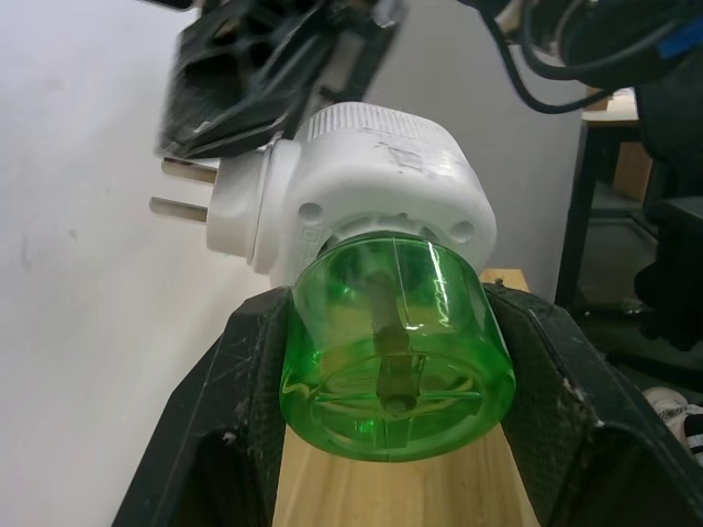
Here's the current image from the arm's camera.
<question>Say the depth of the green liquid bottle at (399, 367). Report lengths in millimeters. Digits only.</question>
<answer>71</answer>
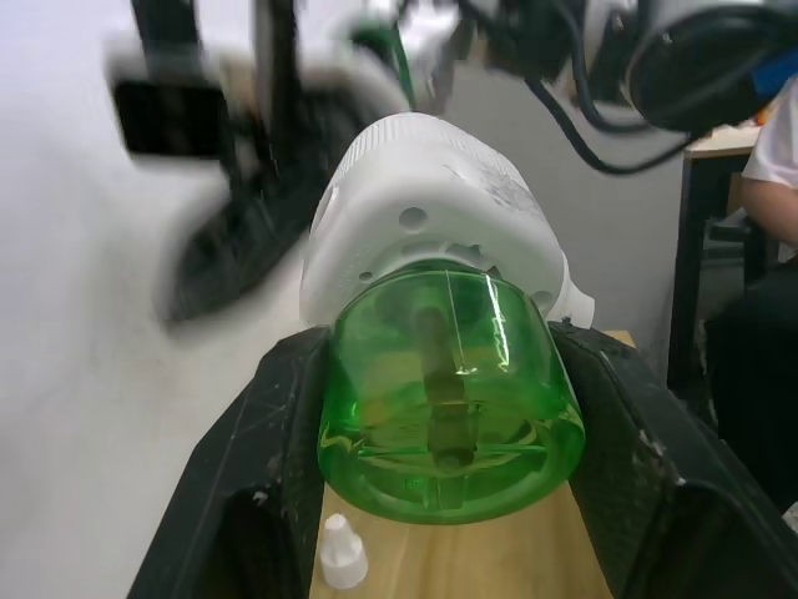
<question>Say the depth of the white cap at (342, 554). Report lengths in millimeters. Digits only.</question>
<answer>275</answer>
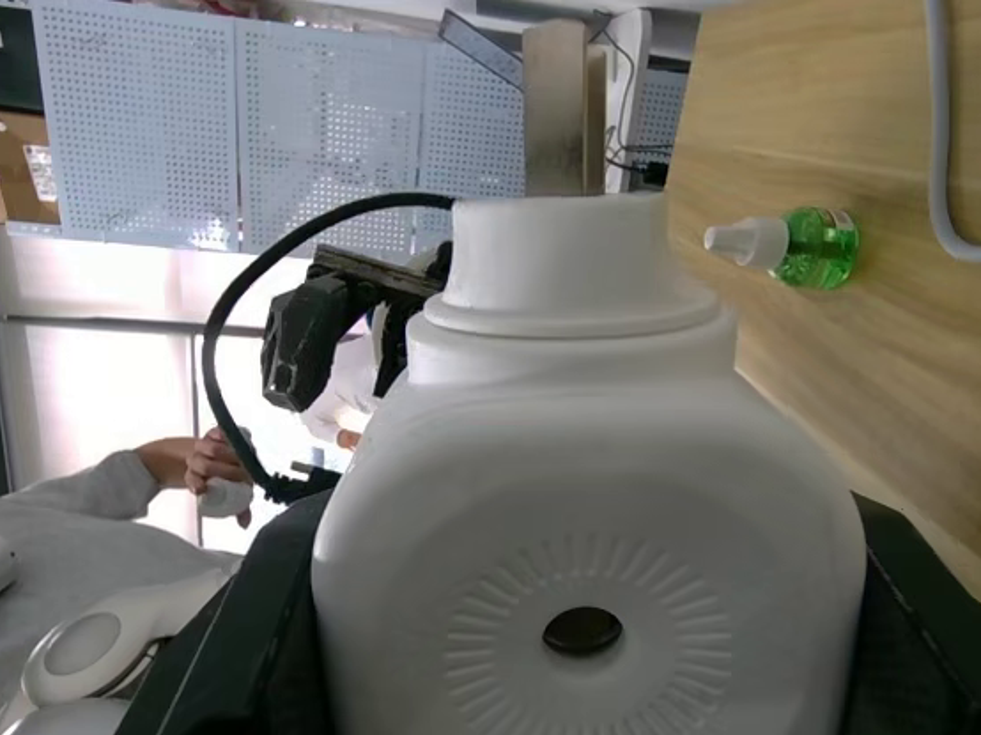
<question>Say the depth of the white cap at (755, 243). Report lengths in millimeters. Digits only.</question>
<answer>373</answer>
